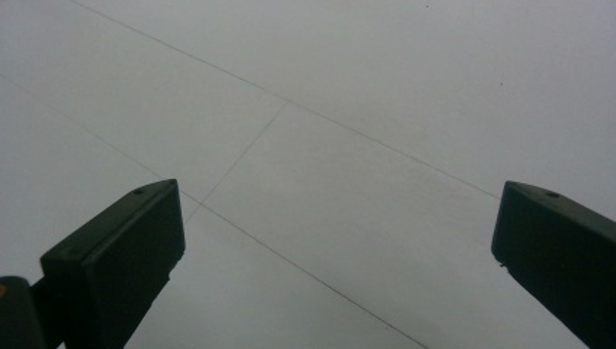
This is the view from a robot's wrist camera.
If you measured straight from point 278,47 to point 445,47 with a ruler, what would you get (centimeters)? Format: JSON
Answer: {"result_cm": 13.0}
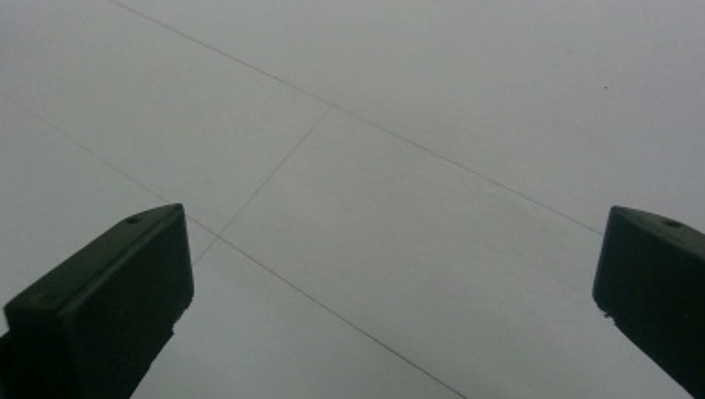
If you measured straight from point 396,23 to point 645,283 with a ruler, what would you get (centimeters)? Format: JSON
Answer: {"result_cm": 21.9}
